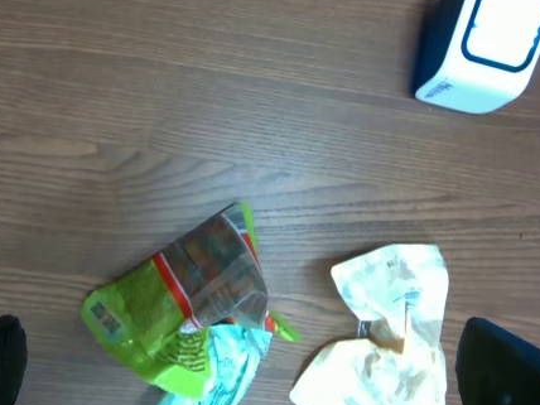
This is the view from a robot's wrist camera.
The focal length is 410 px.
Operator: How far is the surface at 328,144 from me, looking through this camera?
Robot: 42.3 centimetres
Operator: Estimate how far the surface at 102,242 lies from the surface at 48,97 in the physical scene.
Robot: 14.6 centimetres
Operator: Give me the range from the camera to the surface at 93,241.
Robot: 36.8 centimetres
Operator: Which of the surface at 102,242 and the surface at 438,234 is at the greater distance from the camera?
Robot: the surface at 438,234
